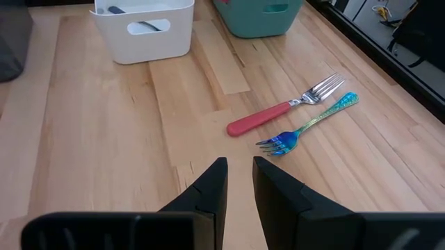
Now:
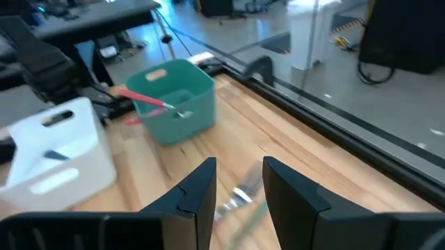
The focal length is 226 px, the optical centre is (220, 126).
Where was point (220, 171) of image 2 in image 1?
[291, 74]
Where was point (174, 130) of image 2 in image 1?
[255, 22]
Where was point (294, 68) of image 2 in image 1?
hidden
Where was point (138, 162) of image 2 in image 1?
[209, 44]
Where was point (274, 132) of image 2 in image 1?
[343, 58]
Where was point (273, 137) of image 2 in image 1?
[342, 61]
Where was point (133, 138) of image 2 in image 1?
[202, 21]
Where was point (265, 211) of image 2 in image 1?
[332, 114]
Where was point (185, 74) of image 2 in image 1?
out of view
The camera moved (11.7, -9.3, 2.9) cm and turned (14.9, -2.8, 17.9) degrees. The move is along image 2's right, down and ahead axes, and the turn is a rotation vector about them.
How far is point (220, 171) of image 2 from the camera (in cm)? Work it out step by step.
Match in image 1: (291, 74)
Lens distortion: small
With the camera's turn undone = (291, 74) rotated by (-14.9, 2.8, -17.9) degrees = (290, 112)
Shift in x = 290 − 220 = 70 px
Pixels from centre = 290 − 220 = 70 px
Depth = (focal length × move right − pixels from centre × move ahead) / shift = (226 × 11.7 − 70 × 2.9) / 70 = (2644.2 − 203) / 70 = 2441.2 / 70 = 34.9 cm
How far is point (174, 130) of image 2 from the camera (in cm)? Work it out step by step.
Match in image 1: (255, 22)
Lens distortion: small
With the camera's turn undone = (255, 22) rotated by (-14.9, 2.8, -17.9) degrees = (240, 79)
Shift in x = 240 − 174 = 66 px
Pixels from centre = 240 − 220 = 20 px
Depth = (focal length × move right − pixels from centre × move ahead) / shift = (226 × 11.7 − 20 × 2.9) / 66 = (2644.2 − 58) / 66 = 2586.2 / 66 = 39.2 cm
